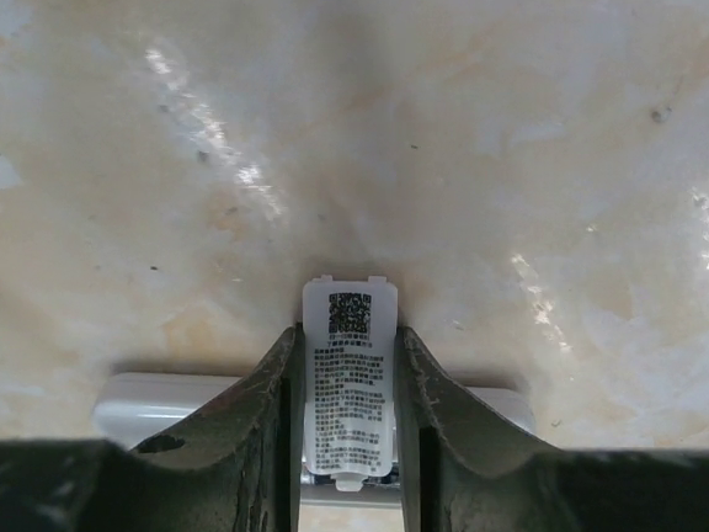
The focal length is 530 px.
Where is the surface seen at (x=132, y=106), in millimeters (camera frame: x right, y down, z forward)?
(-47, -33, 112)

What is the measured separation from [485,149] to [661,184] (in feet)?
0.132

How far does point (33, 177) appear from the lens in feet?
0.409

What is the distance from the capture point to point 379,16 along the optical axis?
9.7 centimetres

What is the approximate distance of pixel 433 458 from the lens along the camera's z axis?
0.228 ft

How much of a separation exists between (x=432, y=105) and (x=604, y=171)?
0.041 meters

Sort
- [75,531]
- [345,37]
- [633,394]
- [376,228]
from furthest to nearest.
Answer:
[633,394] → [376,228] → [345,37] → [75,531]

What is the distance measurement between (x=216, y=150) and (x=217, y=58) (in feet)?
0.067

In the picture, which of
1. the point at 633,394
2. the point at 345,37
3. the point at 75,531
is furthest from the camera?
the point at 633,394

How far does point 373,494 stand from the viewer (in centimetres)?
16.3

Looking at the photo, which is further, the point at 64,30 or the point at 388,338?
the point at 388,338

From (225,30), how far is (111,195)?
5.0cm

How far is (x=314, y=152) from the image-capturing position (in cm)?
11.6

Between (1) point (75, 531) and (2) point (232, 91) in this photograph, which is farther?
(2) point (232, 91)

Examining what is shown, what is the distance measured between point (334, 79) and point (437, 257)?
5.0 centimetres

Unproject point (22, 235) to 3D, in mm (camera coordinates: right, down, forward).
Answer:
(-84, -8, 136)

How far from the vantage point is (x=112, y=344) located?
160 millimetres

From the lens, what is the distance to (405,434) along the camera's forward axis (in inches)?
4.29

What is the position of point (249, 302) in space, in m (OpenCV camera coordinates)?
(-0.029, 0.010, 0.145)

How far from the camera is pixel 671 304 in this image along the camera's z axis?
0.448 ft

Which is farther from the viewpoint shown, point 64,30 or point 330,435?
point 330,435

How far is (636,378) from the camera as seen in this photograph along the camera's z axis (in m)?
0.155

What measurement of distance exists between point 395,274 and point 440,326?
23 mm
